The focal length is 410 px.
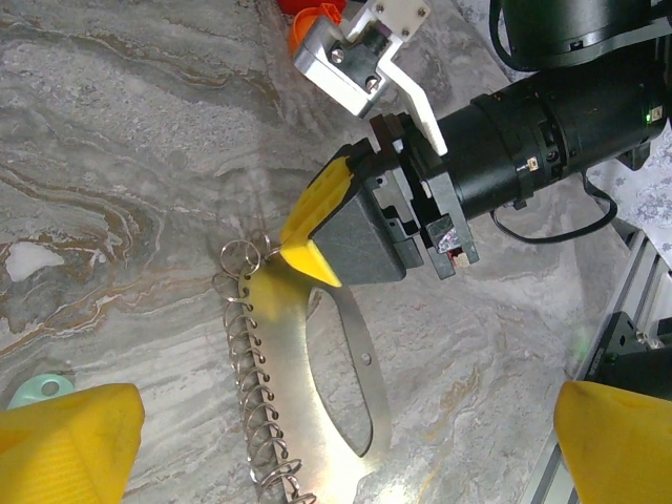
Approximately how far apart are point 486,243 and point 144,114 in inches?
11.76

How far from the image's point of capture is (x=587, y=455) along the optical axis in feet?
0.270

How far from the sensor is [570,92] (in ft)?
0.617

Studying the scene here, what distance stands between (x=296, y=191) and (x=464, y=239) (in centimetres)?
13.6

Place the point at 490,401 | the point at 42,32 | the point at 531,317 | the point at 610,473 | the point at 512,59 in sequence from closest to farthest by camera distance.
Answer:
the point at 610,473
the point at 512,59
the point at 42,32
the point at 490,401
the point at 531,317

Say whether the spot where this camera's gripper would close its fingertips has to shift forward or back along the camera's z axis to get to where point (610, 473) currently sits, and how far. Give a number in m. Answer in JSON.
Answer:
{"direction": "back", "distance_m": 0.017}

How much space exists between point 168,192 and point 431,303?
20.0 cm

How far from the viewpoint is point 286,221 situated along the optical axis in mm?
274

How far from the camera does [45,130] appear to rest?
0.216 meters

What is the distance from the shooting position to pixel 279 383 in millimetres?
230

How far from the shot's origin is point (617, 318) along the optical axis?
443 mm

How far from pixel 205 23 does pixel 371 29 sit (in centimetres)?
19.8

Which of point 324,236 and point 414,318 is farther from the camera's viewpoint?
point 414,318

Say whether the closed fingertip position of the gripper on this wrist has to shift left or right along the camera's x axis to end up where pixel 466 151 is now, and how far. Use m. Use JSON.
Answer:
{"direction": "right", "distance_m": 0.059}

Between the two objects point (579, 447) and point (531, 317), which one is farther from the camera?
point (531, 317)

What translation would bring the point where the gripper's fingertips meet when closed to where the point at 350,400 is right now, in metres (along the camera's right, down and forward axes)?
(0.004, 0.054, 0.155)

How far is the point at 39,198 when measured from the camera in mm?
202

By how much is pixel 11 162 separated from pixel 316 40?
16.3cm

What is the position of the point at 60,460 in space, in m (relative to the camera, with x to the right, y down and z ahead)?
(-0.048, 0.035, 0.069)

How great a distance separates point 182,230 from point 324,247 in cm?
8.7

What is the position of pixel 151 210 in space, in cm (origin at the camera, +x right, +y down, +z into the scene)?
(-10.6, -2.4, 23.0)

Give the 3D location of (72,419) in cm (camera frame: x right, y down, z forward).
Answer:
(-4.8, 3.0, 7.4)

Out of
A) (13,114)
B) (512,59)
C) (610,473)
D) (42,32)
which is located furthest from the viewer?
(42,32)

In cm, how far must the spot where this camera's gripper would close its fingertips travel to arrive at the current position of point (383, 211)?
12.9

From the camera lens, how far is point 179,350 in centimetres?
20.9

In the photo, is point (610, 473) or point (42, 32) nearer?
point (610, 473)

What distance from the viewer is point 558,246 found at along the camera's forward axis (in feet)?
1.485
